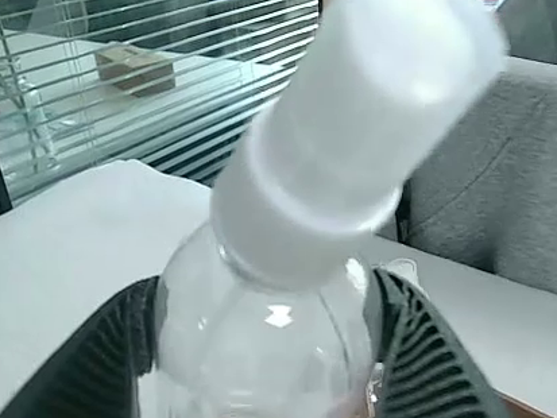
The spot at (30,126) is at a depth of 88.5 cm.
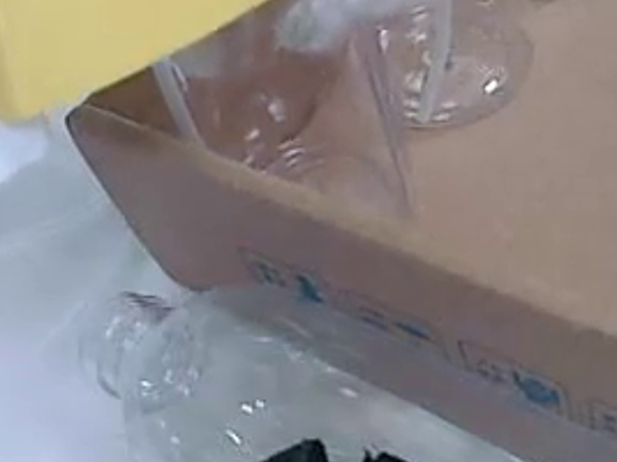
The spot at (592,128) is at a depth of 25.5 cm.
